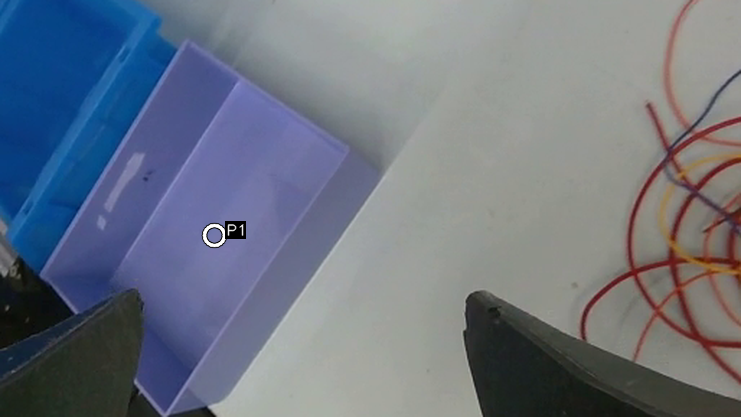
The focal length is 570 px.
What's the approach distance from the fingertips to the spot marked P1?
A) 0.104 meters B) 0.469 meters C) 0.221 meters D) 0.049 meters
C)

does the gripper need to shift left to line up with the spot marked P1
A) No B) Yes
B)

